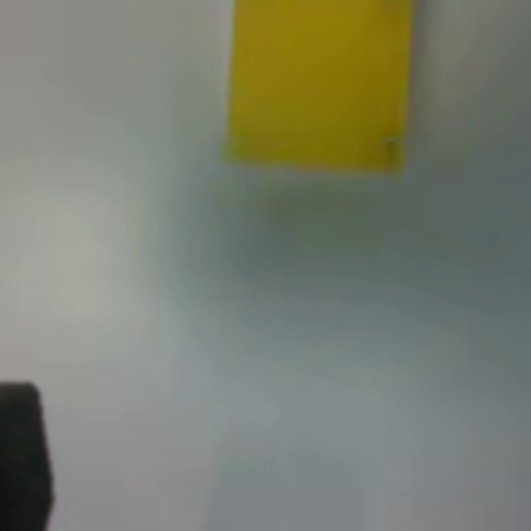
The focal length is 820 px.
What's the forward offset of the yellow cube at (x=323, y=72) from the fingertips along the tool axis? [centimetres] ~8.1 centimeters
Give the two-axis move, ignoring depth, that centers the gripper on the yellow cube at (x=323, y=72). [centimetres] Right: 0.6 centimeters, up: 3.1 centimeters
